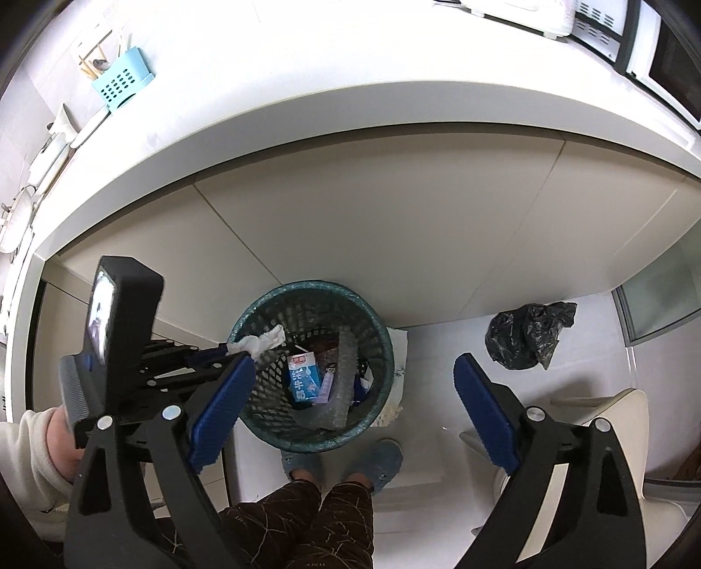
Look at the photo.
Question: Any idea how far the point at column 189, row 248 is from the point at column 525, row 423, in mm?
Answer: 402 millimetres

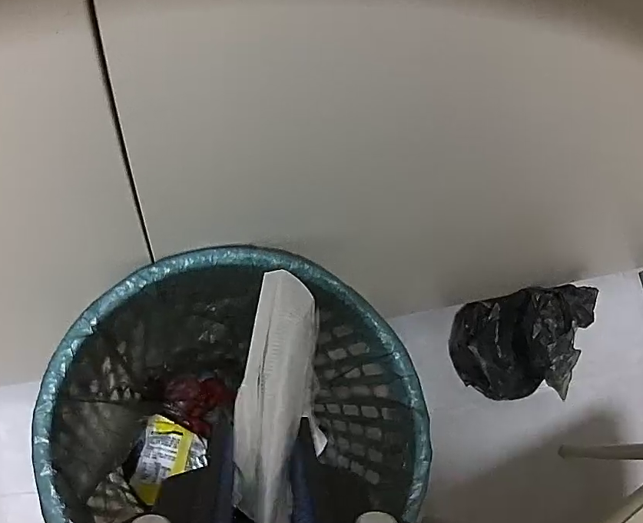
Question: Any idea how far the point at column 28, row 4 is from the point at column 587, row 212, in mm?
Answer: 532 millimetres

